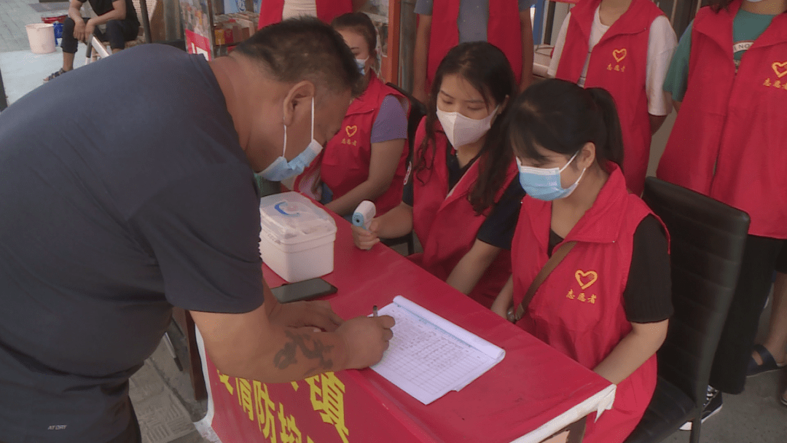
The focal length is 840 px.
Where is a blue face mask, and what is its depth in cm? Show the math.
Location: (295, 163)
Endpoints: (271, 180), (313, 97)
Size in the image = sqrt((313 - 271)^2 + (180 - 97)^2) = 93 px
Actual size ≈ 16.9 cm
Depth = focal length * actual size / size in the image = 840 * 16.9 / 93 = 152.6 cm
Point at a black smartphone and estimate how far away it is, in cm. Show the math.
Location: (303, 291)
Endpoints: (273, 294), (335, 286)
Size in the image = sqrt((335 - 273)^2 + (294 - 286)^2) = 63 px
Actual size ≈ 14.1 cm
Depth = focal length * actual size / size in the image = 840 * 14.1 / 63 = 188.0 cm
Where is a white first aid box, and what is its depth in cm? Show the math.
Location: (296, 237)
Endpoints: (275, 194), (315, 277)
Size in the image = sqrt((315 - 275)^2 + (277 - 194)^2) = 92 px
Actual size ≈ 21.5 cm
Depth = focal length * actual size / size in the image = 840 * 21.5 / 92 = 196.3 cm
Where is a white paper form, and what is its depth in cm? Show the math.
Location: (431, 353)
Endpoints: (392, 339), (486, 371)
Size in the image = sqrt((486 - 392)^2 + (371 - 339)^2) = 99 px
Actual size ≈ 19.6 cm
Depth = focal length * actual size / size in the image = 840 * 19.6 / 99 = 166.3 cm
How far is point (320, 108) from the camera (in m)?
1.447
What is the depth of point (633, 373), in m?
1.793
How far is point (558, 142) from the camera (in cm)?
174.8
